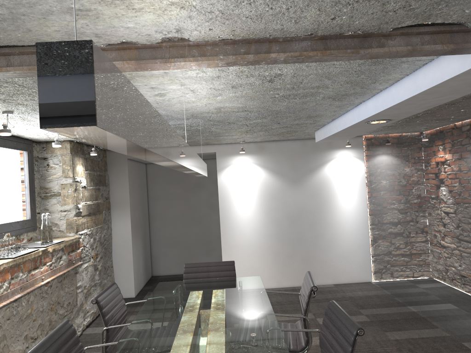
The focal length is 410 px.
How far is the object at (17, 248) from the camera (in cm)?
349.9
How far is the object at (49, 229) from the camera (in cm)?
400.5
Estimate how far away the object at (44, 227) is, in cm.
391.2
